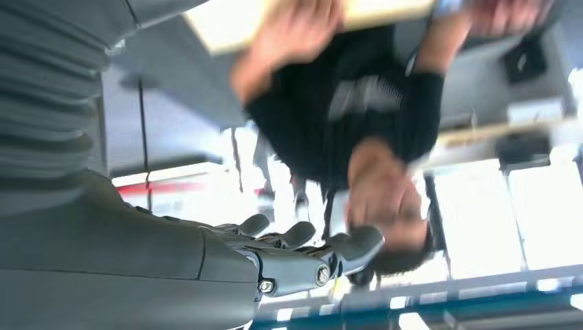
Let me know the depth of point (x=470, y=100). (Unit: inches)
It's 91.3 inches away.
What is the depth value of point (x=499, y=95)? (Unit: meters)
2.282 meters, roughly.
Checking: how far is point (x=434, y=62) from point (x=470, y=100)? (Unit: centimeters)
About 191.5 centimeters apart.
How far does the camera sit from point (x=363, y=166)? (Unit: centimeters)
About 70.1 centimeters from the camera.
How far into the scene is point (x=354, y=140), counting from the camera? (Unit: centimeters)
About 74.4 centimeters.
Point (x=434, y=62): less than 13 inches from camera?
no
